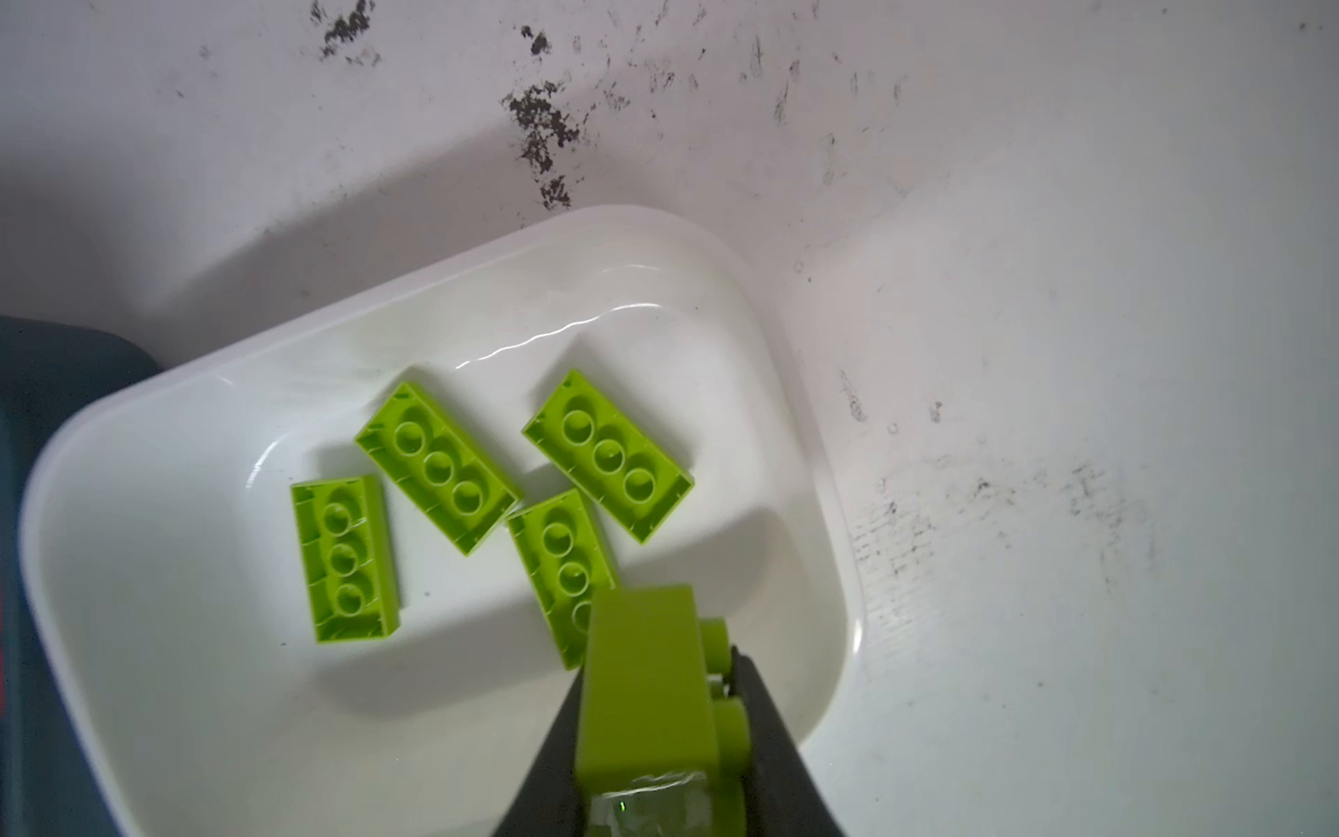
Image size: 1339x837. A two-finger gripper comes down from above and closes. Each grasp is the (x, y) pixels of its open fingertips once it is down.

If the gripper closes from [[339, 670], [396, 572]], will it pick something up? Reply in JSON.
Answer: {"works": false, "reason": "finger_hits_object"}

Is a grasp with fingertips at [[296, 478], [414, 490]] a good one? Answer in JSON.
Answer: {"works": false, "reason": "blocked"}

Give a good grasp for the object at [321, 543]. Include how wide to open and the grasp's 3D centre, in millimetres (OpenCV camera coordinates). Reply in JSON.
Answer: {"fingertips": [[296, 559], [415, 546]], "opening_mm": 53, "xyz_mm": [-134, 57, 200]}

